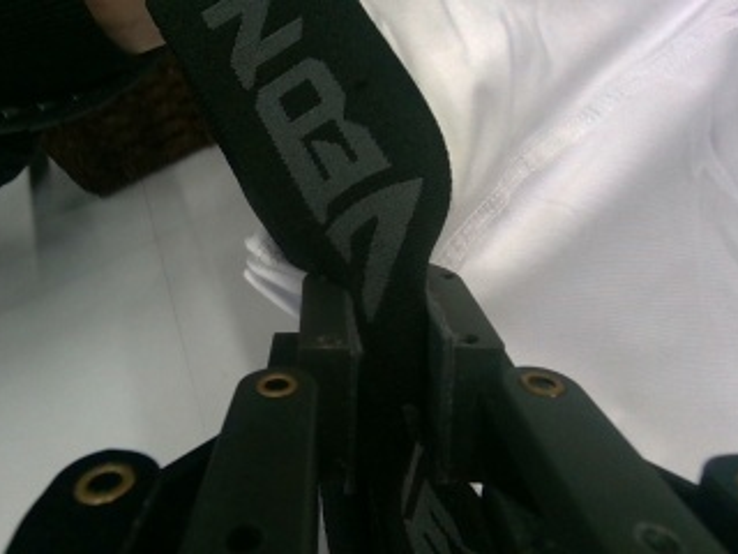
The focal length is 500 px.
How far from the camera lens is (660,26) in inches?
11.14

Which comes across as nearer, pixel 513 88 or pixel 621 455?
pixel 621 455

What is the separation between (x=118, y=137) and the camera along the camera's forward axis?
10.99 inches

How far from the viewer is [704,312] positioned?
0.205 m

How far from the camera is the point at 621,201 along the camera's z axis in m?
0.236

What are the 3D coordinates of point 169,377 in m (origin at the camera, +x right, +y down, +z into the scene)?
(-0.096, 0.048, 0.234)

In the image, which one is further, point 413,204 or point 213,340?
point 213,340

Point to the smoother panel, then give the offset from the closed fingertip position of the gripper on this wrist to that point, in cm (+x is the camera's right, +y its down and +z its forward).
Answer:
[651, 174], offset (13.2, -5.5, 13.2)

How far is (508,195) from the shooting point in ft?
0.804

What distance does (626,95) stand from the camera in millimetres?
266

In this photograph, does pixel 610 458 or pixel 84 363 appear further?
pixel 84 363

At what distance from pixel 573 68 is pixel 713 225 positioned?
4.33 inches

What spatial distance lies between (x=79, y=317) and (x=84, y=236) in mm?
57

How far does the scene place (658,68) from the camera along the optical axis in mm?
273

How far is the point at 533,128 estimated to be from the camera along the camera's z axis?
0.266 meters

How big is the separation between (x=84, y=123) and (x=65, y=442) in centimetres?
16.8

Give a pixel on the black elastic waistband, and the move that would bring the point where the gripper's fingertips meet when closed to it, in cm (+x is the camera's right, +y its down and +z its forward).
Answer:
(328, 148), offset (-0.7, -2.7, -3.3)

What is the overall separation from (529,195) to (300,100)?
0.605ft

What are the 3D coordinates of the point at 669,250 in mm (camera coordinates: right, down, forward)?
(127, -11, 221)
